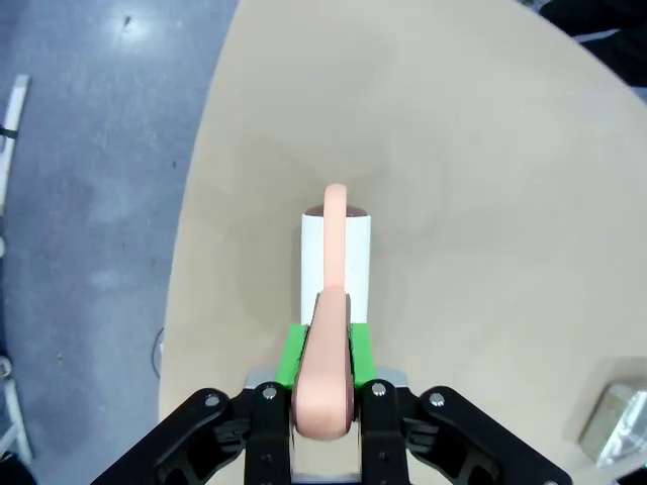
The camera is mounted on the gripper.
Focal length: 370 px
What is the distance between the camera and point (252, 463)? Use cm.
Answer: It's roughly 7.9 cm from the lens.
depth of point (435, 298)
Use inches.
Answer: The depth is 11.2 in.
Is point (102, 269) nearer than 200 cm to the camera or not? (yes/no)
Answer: Yes.
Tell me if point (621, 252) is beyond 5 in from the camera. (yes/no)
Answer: Yes.
